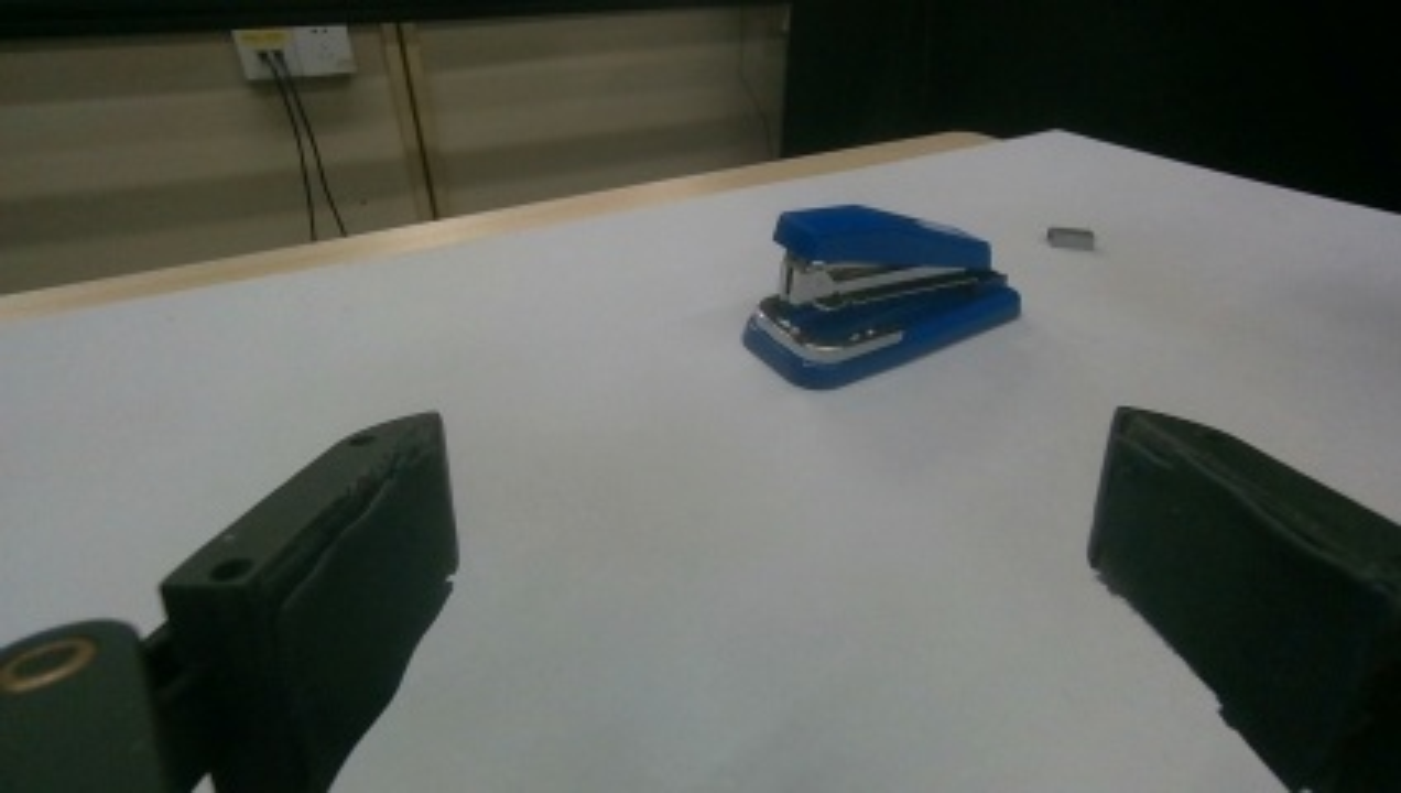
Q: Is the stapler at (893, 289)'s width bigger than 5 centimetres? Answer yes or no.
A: Yes
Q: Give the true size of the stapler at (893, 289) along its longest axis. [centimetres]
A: 11.2 centimetres
